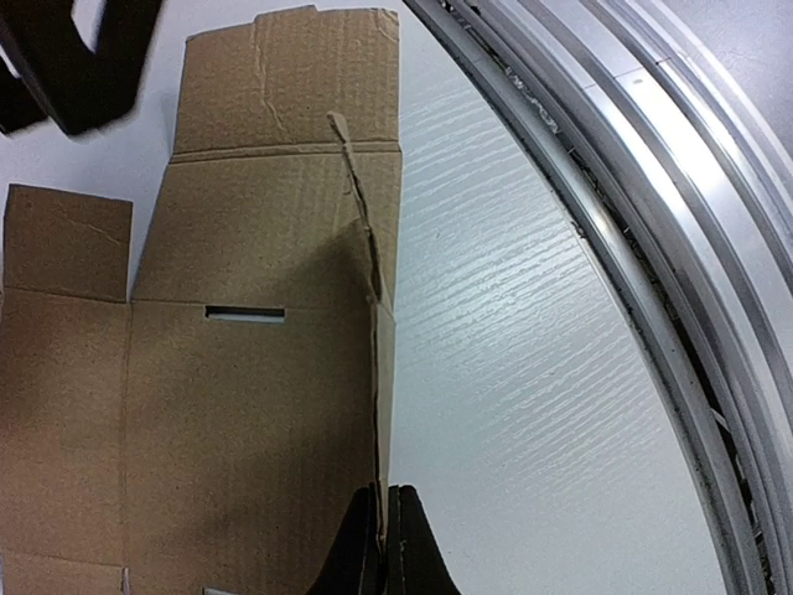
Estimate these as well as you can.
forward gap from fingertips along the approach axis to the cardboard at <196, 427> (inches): 1.3
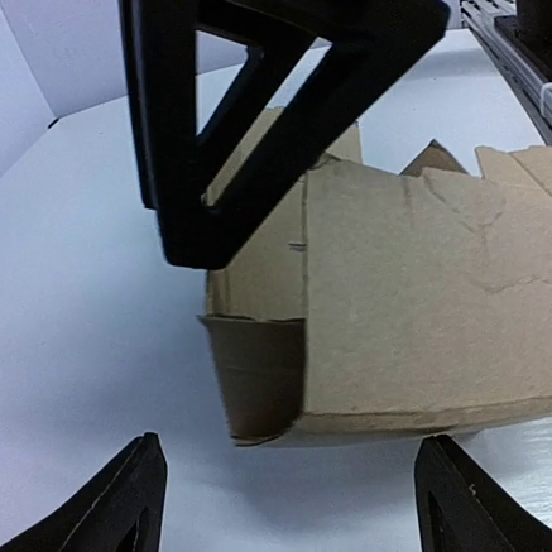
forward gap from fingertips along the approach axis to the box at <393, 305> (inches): 0.6
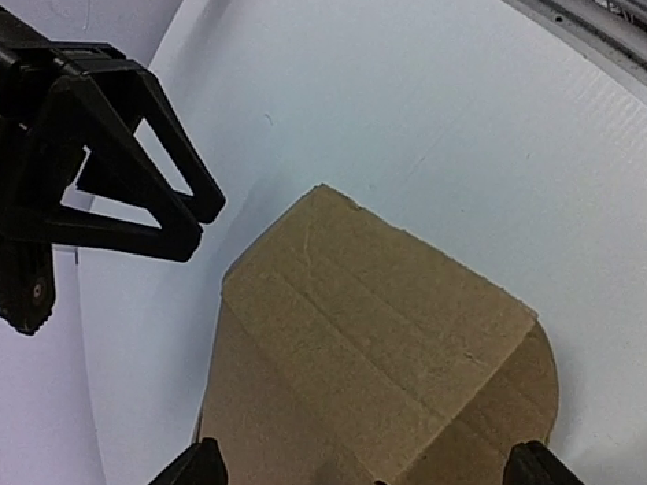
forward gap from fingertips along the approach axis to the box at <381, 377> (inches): 1.3
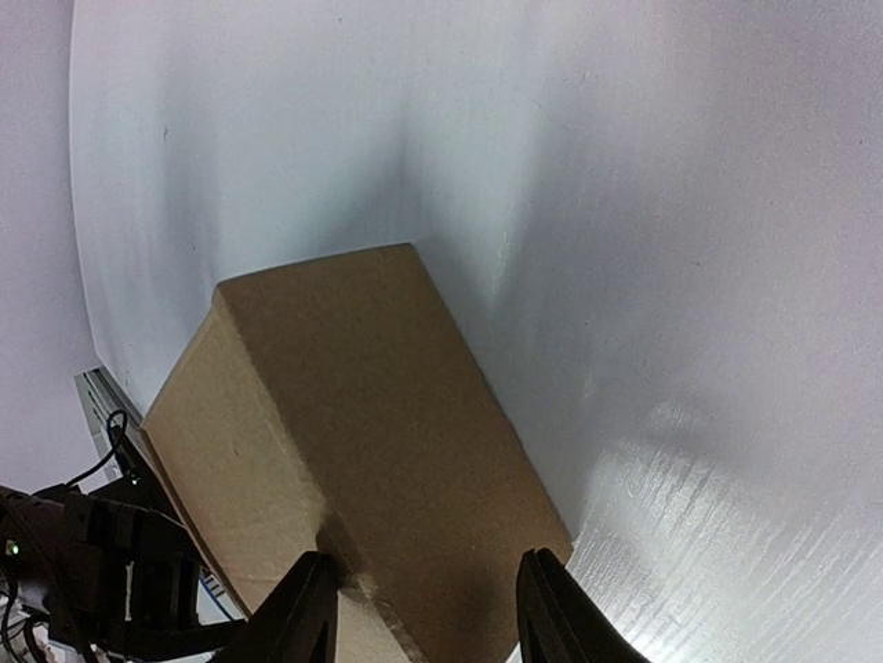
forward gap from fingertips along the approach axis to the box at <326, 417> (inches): 0.5
